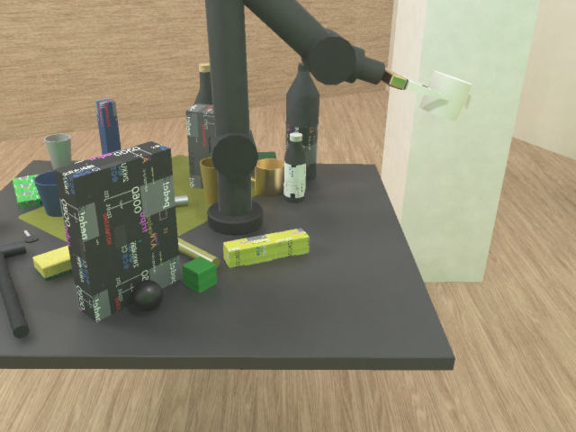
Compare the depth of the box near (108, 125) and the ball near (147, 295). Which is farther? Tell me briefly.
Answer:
the box
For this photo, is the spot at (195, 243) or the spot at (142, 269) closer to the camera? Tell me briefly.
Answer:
The spot at (142, 269) sits closer.
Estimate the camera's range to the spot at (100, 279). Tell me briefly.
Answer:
It's 38.3 inches away.
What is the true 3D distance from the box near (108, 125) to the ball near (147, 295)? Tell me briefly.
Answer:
It comes to 28.0 inches.
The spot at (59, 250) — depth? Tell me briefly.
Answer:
Looks like 45.4 inches.
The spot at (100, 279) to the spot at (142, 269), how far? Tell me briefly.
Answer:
About 3.4 inches, straight-line.
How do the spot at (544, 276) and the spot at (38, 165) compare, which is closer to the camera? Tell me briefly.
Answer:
Closer: the spot at (38, 165)
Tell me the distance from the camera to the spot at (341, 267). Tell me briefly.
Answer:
Around 46.1 inches.
